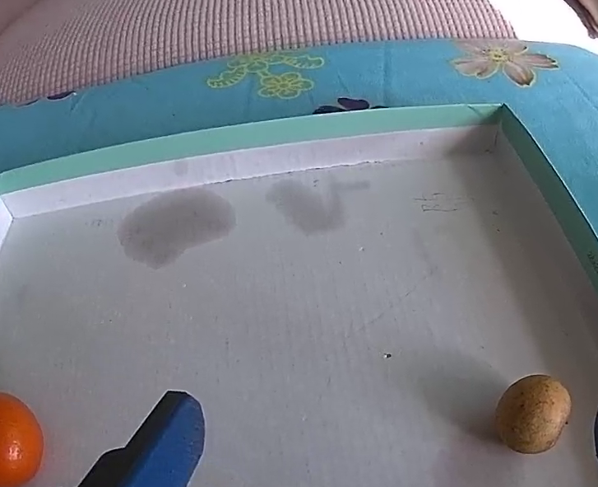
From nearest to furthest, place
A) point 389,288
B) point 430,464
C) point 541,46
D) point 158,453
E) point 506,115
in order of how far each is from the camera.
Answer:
point 158,453 → point 430,464 → point 389,288 → point 506,115 → point 541,46

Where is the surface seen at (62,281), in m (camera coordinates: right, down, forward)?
(-0.117, 0.017, 0.228)

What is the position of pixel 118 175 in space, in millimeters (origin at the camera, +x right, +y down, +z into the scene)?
(-97, -36, 255)

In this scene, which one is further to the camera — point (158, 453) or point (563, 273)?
point (563, 273)

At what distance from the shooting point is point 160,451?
9.3 centimetres

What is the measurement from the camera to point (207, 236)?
0.238 metres

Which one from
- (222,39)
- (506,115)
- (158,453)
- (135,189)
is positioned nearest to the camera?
(158,453)

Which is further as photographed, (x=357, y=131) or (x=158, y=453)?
(x=357, y=131)

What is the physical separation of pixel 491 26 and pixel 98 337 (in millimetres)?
415

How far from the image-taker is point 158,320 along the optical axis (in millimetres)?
207

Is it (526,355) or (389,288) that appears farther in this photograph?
(389,288)

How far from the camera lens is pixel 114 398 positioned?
0.184 m

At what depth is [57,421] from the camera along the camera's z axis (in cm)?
17.9

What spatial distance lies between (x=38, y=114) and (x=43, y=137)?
0.039 meters

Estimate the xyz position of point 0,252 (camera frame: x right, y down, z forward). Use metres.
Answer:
(-0.169, 0.004, 0.248)

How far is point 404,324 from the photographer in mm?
194

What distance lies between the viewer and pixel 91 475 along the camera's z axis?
81mm

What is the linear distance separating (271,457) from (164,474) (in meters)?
0.078

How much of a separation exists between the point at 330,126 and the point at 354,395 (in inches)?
5.28

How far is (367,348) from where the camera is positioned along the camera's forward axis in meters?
0.188

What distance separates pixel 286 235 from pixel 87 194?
0.117 metres

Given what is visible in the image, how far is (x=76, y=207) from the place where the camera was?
0.864 ft

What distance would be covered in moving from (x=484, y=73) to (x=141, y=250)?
251mm
